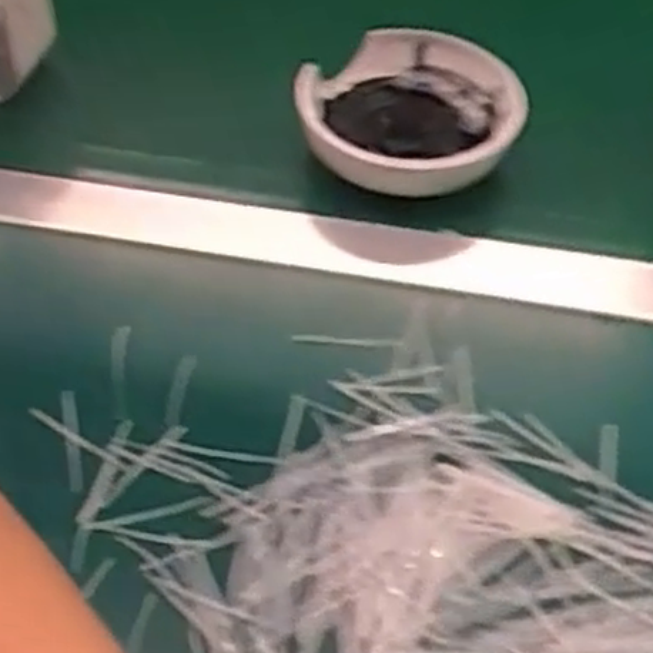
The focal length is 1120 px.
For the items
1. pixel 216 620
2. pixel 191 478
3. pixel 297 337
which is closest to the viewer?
pixel 216 620

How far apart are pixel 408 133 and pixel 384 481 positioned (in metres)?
0.234

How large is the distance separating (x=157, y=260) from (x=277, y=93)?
52.4 cm

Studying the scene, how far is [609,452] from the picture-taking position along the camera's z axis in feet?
1.721

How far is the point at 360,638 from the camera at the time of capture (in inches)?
17.34

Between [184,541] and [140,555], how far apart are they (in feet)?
0.064

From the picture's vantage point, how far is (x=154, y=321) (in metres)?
0.560

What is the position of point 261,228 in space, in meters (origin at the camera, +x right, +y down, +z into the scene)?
(-0.035, -0.052, 0.599)

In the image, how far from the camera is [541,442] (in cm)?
50.4

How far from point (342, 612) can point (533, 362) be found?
0.531 ft

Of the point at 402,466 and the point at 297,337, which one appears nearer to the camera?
the point at 402,466

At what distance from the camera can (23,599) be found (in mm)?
323

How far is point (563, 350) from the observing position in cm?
54.7

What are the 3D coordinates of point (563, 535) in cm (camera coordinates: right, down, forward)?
(9.8, 8.7, 47.6)

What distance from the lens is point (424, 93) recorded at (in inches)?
25.45

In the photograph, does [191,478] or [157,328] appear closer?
[191,478]

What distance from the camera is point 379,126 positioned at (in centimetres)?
65.0

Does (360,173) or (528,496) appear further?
(360,173)

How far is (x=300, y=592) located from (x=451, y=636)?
0.062m

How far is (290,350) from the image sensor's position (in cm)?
53.9

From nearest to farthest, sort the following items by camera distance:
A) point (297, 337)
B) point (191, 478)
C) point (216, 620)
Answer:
point (216, 620) → point (191, 478) → point (297, 337)

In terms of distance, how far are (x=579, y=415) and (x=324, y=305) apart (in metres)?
0.133

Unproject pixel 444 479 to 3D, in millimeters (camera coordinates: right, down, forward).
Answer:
(50, 66, 490)
